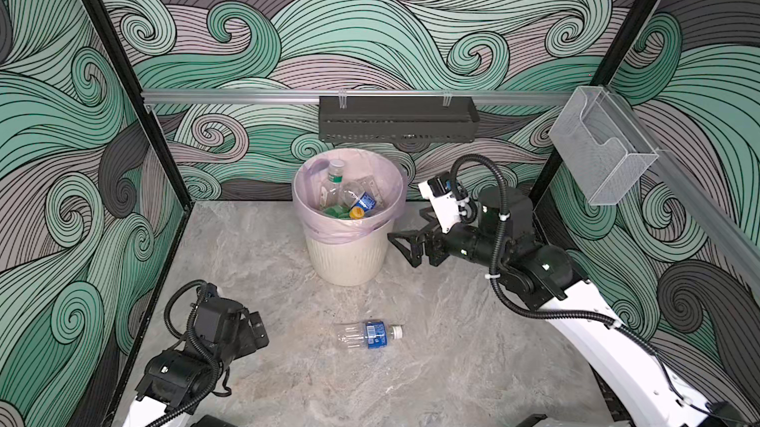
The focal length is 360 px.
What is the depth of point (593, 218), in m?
0.980
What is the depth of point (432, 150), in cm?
113.3
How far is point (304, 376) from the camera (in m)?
0.866
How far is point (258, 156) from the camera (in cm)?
114.0
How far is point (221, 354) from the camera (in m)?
0.561
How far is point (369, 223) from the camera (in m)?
0.796
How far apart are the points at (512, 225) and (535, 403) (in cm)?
56.1
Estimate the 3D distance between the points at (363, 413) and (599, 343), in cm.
53.7
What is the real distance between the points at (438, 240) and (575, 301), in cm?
20.6
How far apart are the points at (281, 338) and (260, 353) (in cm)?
6.4
